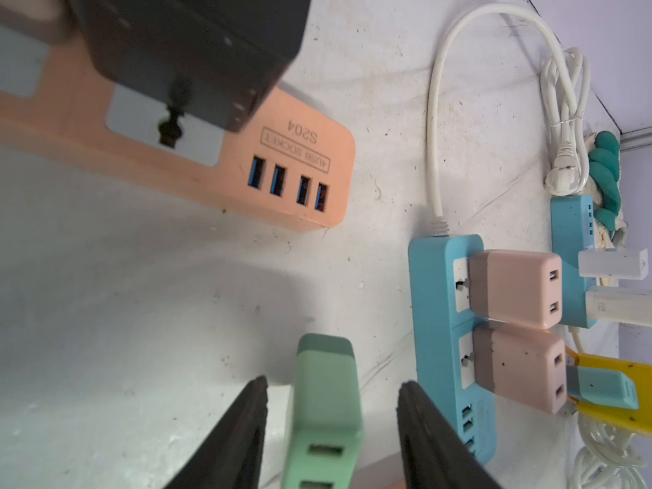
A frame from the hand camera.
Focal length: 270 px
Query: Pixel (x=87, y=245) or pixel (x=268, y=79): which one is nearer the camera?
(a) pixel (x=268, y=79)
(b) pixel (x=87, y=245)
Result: a
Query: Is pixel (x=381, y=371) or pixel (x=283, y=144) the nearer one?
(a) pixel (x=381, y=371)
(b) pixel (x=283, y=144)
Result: b
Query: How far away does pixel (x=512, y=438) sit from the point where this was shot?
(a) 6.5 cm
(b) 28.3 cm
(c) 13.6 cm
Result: b
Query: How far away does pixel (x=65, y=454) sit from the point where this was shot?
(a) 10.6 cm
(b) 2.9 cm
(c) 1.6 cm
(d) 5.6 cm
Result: a
